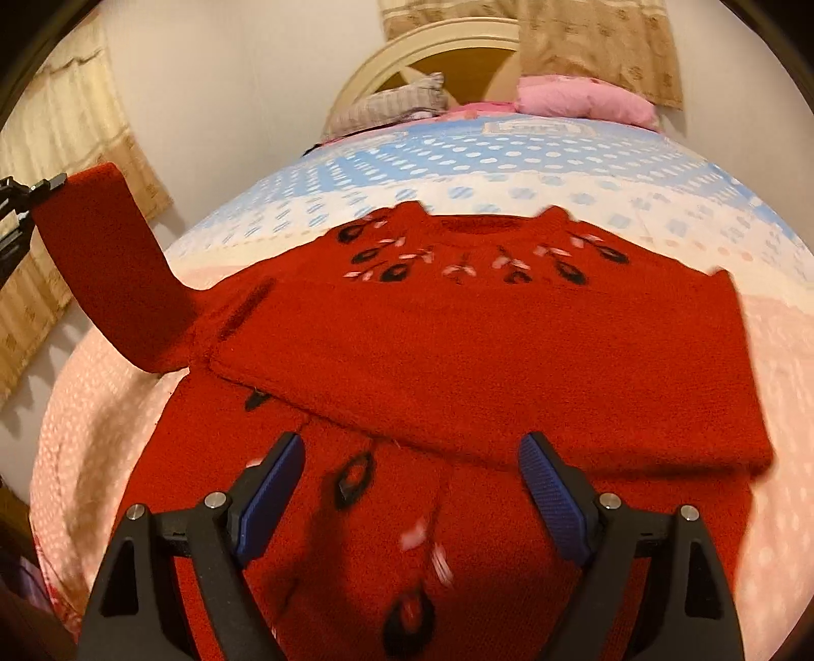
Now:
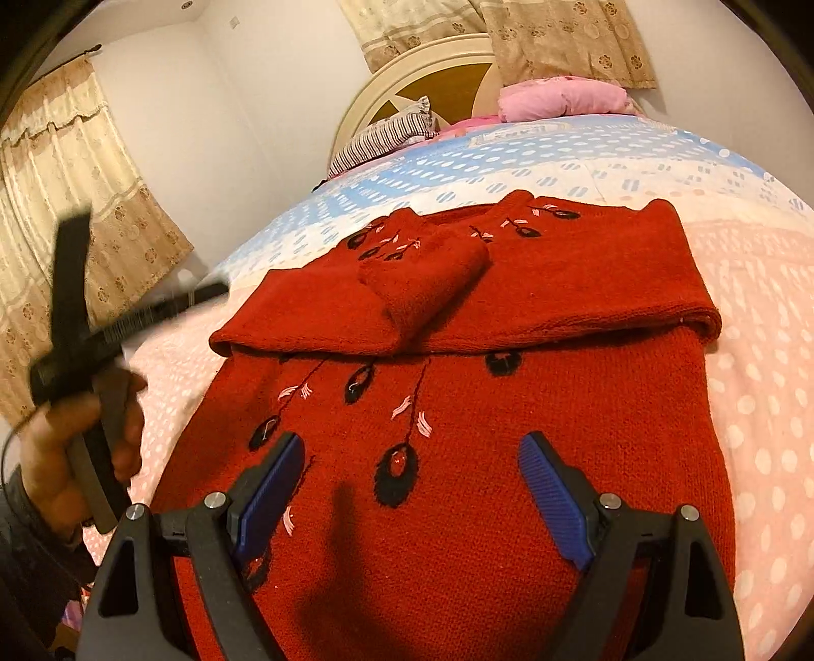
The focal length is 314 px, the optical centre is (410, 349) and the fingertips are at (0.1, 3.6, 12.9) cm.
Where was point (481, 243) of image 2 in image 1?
[511, 276]
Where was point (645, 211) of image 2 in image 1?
[707, 280]
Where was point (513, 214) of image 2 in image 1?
[550, 239]
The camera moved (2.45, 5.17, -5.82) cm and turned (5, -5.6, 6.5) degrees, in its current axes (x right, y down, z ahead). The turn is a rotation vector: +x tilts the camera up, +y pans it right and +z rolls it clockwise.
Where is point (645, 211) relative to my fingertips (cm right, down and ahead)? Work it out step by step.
Same point in image 1: (707, 280)
Lens distortion: too large to triangulate
Depth ≈ 18.6 cm
Right of the camera ≈ 19.6 cm
Down from the camera ≈ -11.5 cm
From the fingertips = (right, down, depth) - fingertips = (19.6, -11.5, 18.6) - (0.1, 3.6, 12.9) = (19.5, -15.1, 5.7) cm
Between the fingers? no
